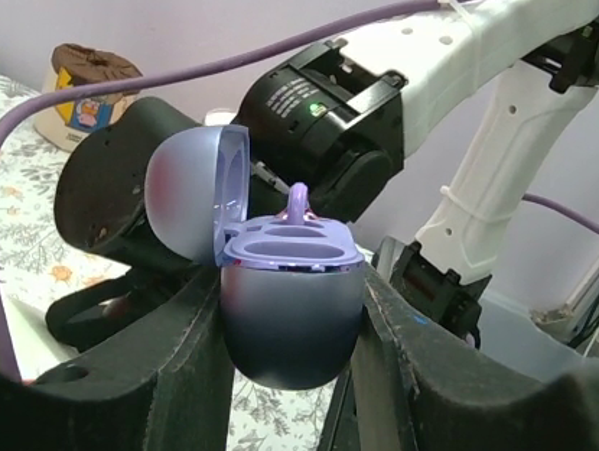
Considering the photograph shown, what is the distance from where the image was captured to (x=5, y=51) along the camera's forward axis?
898 mm

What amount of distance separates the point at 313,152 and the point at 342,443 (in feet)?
1.03

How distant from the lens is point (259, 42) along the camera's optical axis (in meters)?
0.80

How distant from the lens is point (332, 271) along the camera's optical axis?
102 mm

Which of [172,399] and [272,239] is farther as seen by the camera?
[272,239]

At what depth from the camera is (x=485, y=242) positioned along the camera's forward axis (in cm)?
49.5

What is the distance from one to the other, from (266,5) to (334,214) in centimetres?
58.4

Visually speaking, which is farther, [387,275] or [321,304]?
[387,275]

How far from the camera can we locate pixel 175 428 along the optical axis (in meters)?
0.08

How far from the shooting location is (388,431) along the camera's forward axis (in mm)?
87

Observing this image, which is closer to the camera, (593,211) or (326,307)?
(326,307)

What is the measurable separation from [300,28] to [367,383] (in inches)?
28.94

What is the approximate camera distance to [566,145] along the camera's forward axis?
751 millimetres

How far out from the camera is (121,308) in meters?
0.29

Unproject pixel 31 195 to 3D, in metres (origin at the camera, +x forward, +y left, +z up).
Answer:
(0.625, 0.298, 0.033)

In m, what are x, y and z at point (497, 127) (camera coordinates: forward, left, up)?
(0.450, -0.159, 0.078)

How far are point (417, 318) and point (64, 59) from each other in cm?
71.2

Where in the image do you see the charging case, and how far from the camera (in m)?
[293,310], 0.100 m
